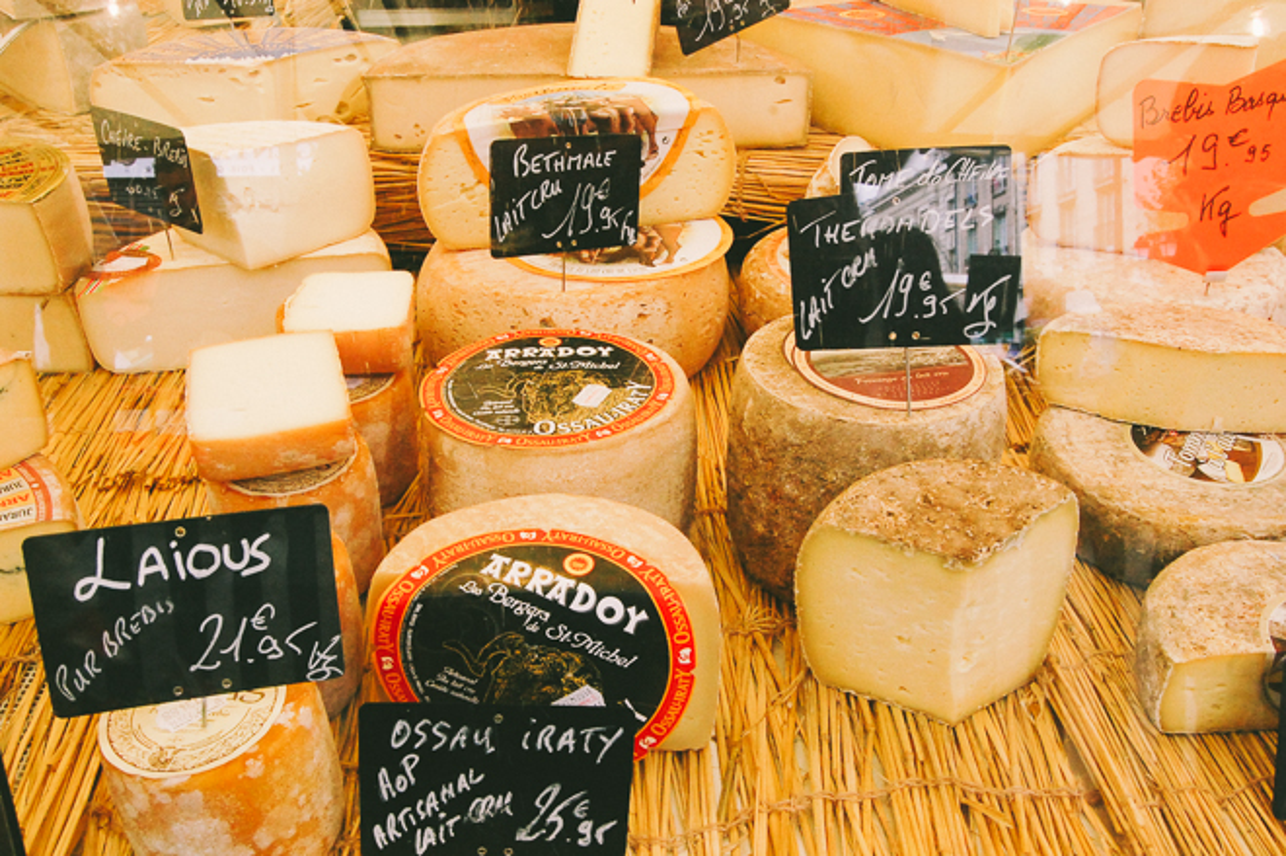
1. The small chalkboard tag near x=184, y=607 from the cheese wheel near x=554, y=615, distance? Measure in meters.
0.186 metres
2. i need the depth for the white cheese wedge near x=193, y=297
Measure in meters.
1.040 metres
3. For this image, is the camera closer to the cheese wheel near x=554, y=615 or not, when compared with the cheese with holes near x=542, y=59? (yes/no)
Yes
4. between the small chalkboard tag near x=184, y=607 and the surface at x=201, y=153 which is further from camera
The surface at x=201, y=153
5. How far into the scene is the surface at x=665, y=297, counting from the camera? Measure in meters.
1.003 metres
6. Is the surface at x=359, y=494 more remote from the camera than the surface at x=147, y=75? (yes/no)
No
